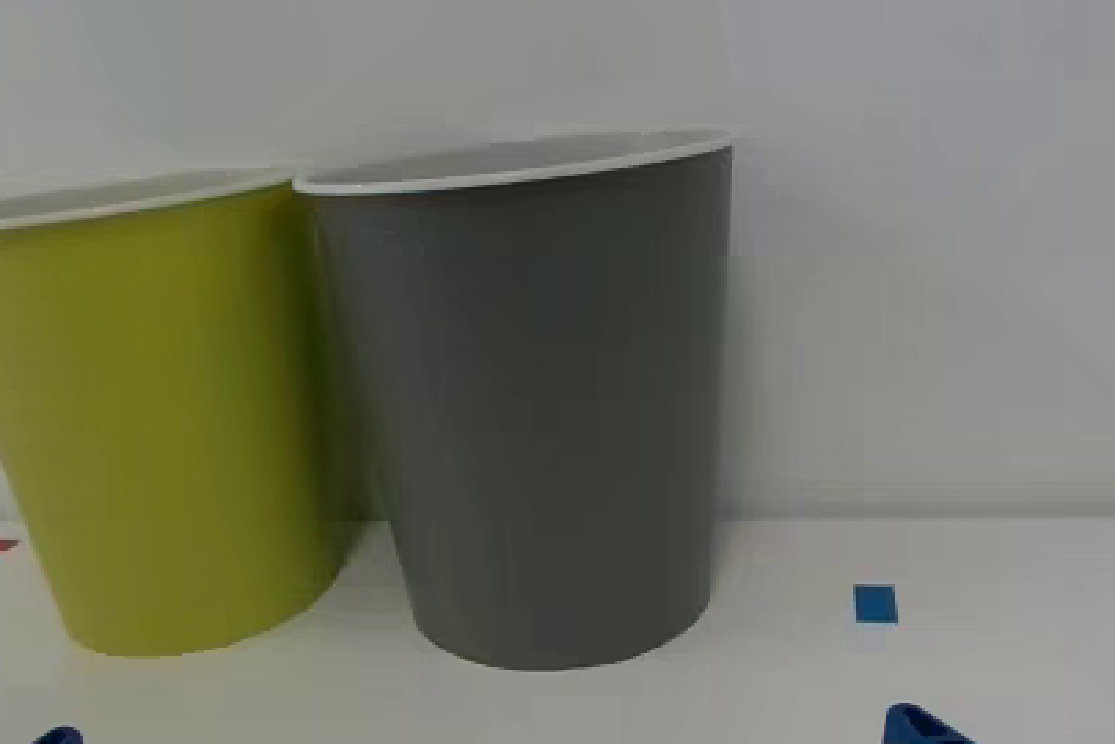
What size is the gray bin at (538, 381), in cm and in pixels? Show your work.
Real size ~ 27.9 cm
Edge pixels: (510, 143), (584, 664)
Size in pixels = sqrt((584 - 510)**2 + (664 - 143)**2) = 526 px
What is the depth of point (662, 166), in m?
0.422
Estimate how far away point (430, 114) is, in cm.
59.6
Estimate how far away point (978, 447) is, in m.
0.601
